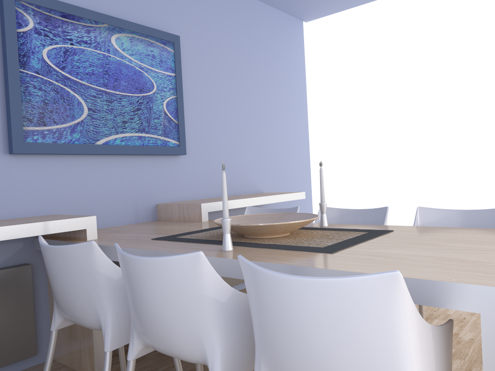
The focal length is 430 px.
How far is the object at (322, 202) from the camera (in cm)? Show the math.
Edge pixels: (321, 161), (323, 227)
Actual span ≈ 34.7 cm
Apparent span = √((323 − 321)² + (227 − 161)²) = 66 px
Depth = focal length × actual span ÷ apparent span = 430 × 34.7 ÷ 66 = 226.1 cm
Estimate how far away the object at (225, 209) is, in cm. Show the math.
Edge pixels: (224, 164), (227, 251)
Actual span ≈ 33.9 cm
Apparent span = √((227 − 224)² + (251 − 164)²) = 87 px
Depth = focal length × actual span ÷ apparent span = 430 × 33.9 ÷ 87 = 167.6 cm
